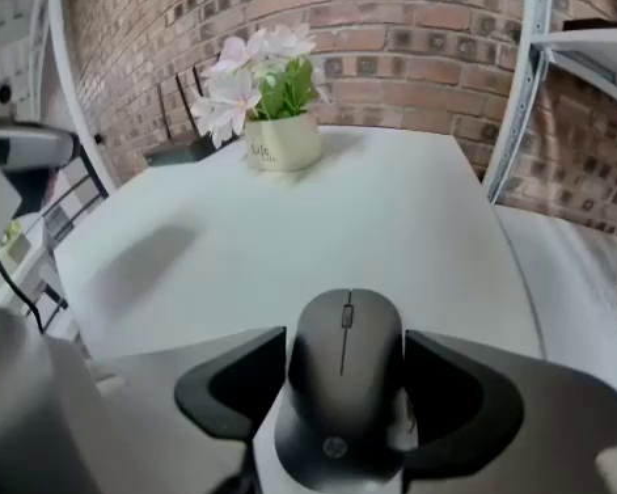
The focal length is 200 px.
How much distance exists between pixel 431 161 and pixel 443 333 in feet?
0.903

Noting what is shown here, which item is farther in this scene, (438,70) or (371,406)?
(438,70)

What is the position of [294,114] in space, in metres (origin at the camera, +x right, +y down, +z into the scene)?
(-0.027, -0.189, 0.254)

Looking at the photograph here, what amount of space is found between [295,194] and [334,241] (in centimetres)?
9.9

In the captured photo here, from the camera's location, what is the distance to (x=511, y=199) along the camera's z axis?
0.365m

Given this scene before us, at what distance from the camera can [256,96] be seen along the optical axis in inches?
6.60

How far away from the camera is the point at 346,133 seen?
1.326 feet

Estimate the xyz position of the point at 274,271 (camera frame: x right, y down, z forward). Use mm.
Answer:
(-29, 21, 167)

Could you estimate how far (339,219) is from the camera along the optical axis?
0.649 feet

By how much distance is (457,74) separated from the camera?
25.3 centimetres

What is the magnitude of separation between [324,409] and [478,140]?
571 mm

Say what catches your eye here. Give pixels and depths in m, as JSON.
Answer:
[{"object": "mouse", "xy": [343, 409], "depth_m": 0.070}]

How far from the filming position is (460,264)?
0.134 metres

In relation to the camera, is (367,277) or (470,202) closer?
(367,277)

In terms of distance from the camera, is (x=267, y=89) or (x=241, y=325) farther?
(x=267, y=89)

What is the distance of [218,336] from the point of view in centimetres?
13.6

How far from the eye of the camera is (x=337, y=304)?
0.107 m

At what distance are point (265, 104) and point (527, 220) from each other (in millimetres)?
634
